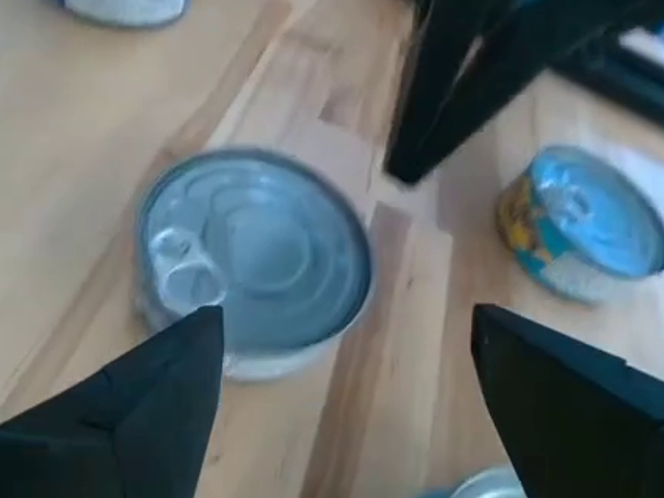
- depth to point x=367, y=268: 18.7 centimeters
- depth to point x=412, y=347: 21.6 centimeters
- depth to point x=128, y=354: 7.8 centimeters
